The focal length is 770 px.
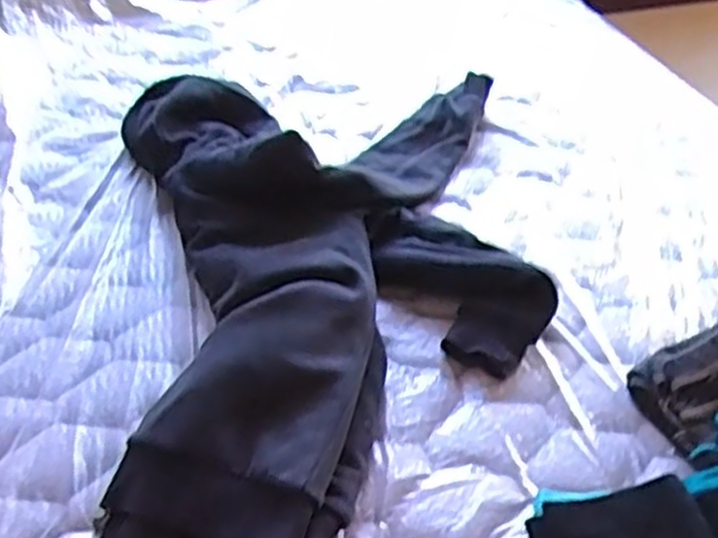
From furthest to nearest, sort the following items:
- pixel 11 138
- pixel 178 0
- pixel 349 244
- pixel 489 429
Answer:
pixel 178 0, pixel 11 138, pixel 349 244, pixel 489 429

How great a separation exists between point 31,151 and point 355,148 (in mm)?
512

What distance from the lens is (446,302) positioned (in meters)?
0.96

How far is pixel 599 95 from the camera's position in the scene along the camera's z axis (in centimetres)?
132.0

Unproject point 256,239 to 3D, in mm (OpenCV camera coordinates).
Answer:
(-134, -39, 1018)

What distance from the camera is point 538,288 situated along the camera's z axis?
0.92m

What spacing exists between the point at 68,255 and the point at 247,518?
51.7 cm

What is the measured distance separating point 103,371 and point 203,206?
24.5 cm

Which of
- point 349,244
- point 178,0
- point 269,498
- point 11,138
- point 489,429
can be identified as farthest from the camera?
point 178,0

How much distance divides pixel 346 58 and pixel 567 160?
480 millimetres

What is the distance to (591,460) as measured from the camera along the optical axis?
31.68 inches

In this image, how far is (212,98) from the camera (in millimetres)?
1193

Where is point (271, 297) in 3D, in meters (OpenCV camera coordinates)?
(-0.094, 0.031, 0.834)

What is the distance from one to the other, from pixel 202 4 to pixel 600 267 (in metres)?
1.05

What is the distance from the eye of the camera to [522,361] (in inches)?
35.50

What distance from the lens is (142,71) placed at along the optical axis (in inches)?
57.47

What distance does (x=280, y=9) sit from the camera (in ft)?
5.38

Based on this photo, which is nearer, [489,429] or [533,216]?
[489,429]

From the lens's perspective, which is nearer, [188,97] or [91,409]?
[91,409]

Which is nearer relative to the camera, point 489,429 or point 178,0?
point 489,429

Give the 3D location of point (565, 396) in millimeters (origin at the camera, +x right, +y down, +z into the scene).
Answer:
(234, 145, 868)

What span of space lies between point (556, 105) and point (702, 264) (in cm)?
41.7

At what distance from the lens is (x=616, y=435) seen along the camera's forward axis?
830mm
